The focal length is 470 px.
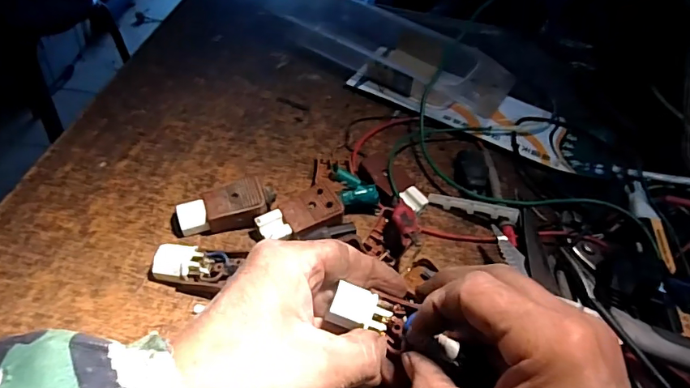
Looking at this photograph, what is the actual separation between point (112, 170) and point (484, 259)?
28.5 cm

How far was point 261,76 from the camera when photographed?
45.5cm

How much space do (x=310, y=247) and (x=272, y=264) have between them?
24mm

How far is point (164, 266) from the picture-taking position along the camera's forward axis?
29.3 cm

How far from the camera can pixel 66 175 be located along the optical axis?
349mm

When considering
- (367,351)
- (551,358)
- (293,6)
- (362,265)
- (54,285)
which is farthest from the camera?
(293,6)

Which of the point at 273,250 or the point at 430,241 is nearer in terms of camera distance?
the point at 273,250

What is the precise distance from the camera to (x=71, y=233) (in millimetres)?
316

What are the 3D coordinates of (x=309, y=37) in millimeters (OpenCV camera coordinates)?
(-36, -156, 472)

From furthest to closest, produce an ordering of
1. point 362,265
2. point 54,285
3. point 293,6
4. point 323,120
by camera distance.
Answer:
1. point 293,6
2. point 323,120
3. point 54,285
4. point 362,265

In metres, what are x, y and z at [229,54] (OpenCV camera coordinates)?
(-0.116, -0.140, 0.475)

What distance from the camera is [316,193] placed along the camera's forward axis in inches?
13.24

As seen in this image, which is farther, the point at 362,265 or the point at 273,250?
the point at 362,265

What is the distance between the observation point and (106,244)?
315mm

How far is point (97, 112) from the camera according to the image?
1.285 feet

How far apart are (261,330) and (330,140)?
230 mm

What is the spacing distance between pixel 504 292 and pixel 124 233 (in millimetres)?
249

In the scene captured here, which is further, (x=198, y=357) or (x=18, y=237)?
(x=18, y=237)

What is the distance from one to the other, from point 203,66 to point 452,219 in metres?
0.275

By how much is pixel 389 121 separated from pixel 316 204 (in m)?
0.138

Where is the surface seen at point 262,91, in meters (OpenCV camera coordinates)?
(-0.077, -0.095, 0.439)

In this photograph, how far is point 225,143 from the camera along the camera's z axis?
0.391 metres

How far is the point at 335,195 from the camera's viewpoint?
33.6 cm
